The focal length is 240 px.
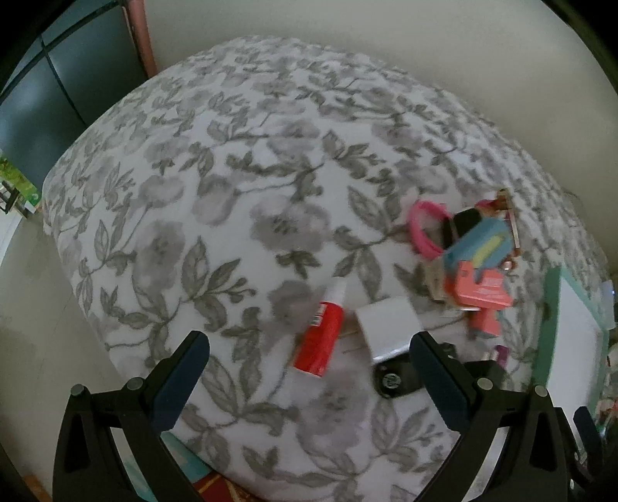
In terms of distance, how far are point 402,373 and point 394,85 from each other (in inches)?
17.70

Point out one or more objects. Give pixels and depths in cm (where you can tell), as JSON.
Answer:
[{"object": "bed", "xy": [240, 200], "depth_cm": 21.4}, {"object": "red tube", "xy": [319, 340], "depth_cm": 15.4}, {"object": "white cube-shaped block", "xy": [386, 324], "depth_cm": 15.4}, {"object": "black toy car", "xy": [394, 380], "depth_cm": 15.1}, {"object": "pink ring", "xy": [423, 229]}]

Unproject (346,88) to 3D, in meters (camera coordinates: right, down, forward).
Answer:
(0.062, -0.285, 0.303)

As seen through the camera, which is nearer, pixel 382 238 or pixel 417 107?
pixel 382 238

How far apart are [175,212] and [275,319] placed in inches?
5.82

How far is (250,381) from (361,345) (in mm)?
90

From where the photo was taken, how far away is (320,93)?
0.957 ft

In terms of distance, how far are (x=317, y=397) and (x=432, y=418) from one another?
0.342ft

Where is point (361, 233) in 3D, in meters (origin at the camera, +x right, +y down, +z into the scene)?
(0.048, -0.028, 0.208)

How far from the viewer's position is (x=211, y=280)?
0.19 metres

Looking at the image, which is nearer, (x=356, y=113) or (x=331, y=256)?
(x=331, y=256)

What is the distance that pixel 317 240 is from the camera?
20.3cm

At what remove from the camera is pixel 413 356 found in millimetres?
101

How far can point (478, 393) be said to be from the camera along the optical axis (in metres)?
0.06

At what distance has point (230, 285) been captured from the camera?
187 mm

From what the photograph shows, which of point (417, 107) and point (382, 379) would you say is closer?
point (382, 379)

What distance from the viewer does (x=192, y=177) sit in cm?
22.4

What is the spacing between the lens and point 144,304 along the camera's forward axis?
0.576 feet
